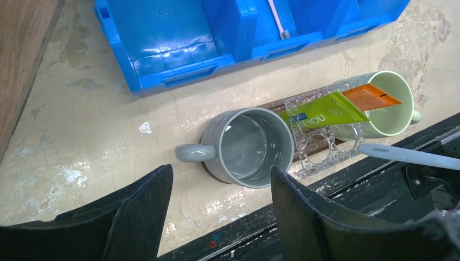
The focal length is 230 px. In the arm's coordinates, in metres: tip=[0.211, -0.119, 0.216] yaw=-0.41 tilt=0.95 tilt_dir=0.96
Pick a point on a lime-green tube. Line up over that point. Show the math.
Lime-green tube: at (330, 111)
Going straight down, the gripper lands at: (198, 162)
Gap right in the image ≈ 0.128 m
Gap up in the image ≈ 0.054 m
Image right, in the arm's axes = (cos(yaw), sin(yaw)) = (cos(-0.41), sin(-0.41)) = (0.917, -0.399)
Image up, in the arm's axes = (-sin(yaw), cos(yaw)) = (0.399, 0.917)
Move = gap right × image right + gap up × image up = 0.128 × (0.917, -0.399) + 0.054 × (0.399, 0.917) = (0.139, -0.002) m
New position = tip + move = (0.211, -0.119) + (0.139, -0.002) = (0.350, -0.121) m
Length of the move = √(0.139² + (-0.002)²) = 0.139 m
Already lined up (within 0.02 m)? 0.139 ≥ 0.02, so no
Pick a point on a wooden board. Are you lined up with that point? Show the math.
Wooden board: at (27, 16)
Going straight down, the gripper lands at: (198, 162)
Gap right in the image ≈ -0.204 m
Gap up in the image ≈ 0.175 m
Image right, in the arm's axes = (cos(yaw), sin(yaw)) = (cos(-0.41), sin(-0.41)) = (0.917, -0.399)
Image up, in the arm's axes = (-sin(yaw), cos(yaw)) = (0.399, 0.917)
Move = gap right × image right + gap up × image up = -0.204 × (0.917, -0.399) + 0.175 × (0.399, 0.917) = (-0.117, 0.242) m
New position = tip + move = (0.211, -0.119) + (-0.117, 0.242) = (0.094, 0.123) m
Length of the move = √((-0.117)² + 0.242²) = 0.269 m
Lined up (within 0.02 m)? 0.269 ≥ 0.02, so no
